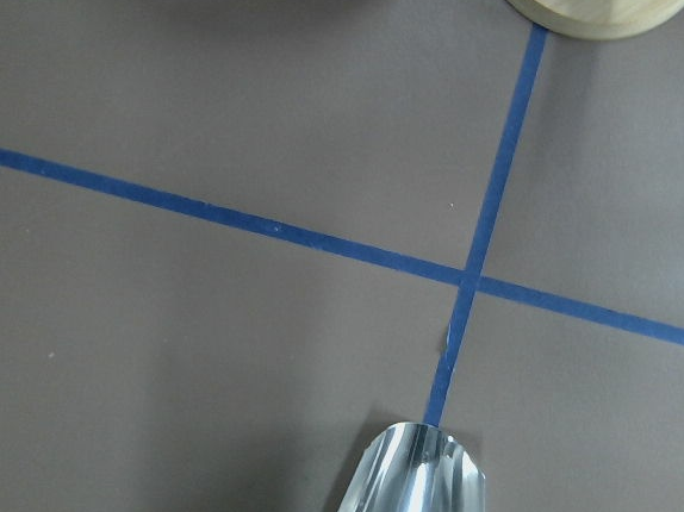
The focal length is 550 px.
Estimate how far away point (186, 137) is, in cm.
32.3
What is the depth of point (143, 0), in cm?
32.3
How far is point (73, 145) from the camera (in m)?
0.321
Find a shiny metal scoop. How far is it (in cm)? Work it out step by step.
Location: (417, 485)
Opposite edges: (353, 479), (484, 479)
Apparent span = 484 - 353 = 131 px
True span ≈ 7.6 cm
Depth = focal length · true span / apparent span = 550 · 7.6 / 131 = 31.9 cm
